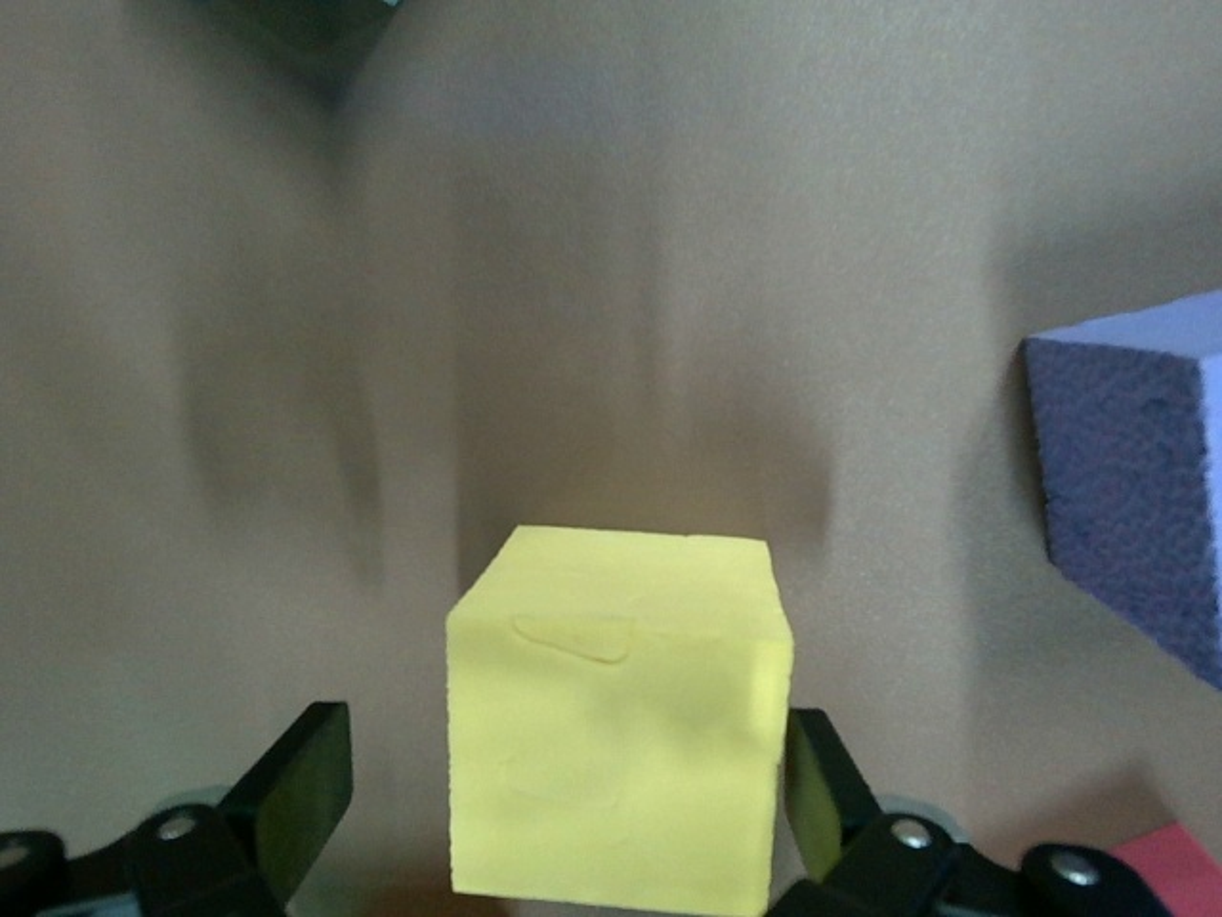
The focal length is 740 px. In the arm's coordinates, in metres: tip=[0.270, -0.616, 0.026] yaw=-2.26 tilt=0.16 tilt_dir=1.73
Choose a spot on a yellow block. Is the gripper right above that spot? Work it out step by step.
Yellow block: at (623, 715)
Going straight down, the gripper lands at: (570, 746)
Error right in the picture ≈ 0.014 m
Error up in the picture ≈ 0.022 m
Picture right, in the arm's axes = (cos(yaw), sin(yaw)) = (cos(-2.26), sin(-2.26)) = (-0.636, -0.772)
Picture up, in the arm's axes = (-sin(yaw), cos(yaw)) = (0.772, -0.636)
Move = error right × picture right + error up × picture up = 0.014 × (-0.636, -0.772) + 0.022 × (0.772, -0.636) = (0.008, -0.025) m
Goal = tip + move = (0.270, -0.616) + (0.008, -0.025) = (0.278, -0.641) m
Distance to move = √(0.008² + (-0.025)²) = 0.026 m
Lined up (within 0.02 m)? 0.026 ≥ 0.02, so no
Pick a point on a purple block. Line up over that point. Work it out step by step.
Purple block: at (1148, 480)
Going straight down, the gripper lands at: (570, 746)
Error right in the picture ≈ 0.109 m
Error up in the picture ≈ 0.063 m
Picture right, in the arm's axes = (cos(yaw), sin(yaw)) = (cos(-2.26), sin(-2.26)) = (-0.636, -0.772)
Picture up, in the arm's axes = (-sin(yaw), cos(yaw)) = (0.772, -0.636)
Move = error right × picture right + error up × picture up = 0.109 × (-0.636, -0.772) + 0.063 × (0.772, -0.636) = (-0.021, -0.124) m
Goal = tip + move = (0.270, -0.616) + (-0.021, -0.124) = (0.249, -0.740) m
Distance to move = √((-0.021)² + (-0.124)²) = 0.126 m
Lined up already (within 0.02 m)? 0.126 ≥ 0.02, so no
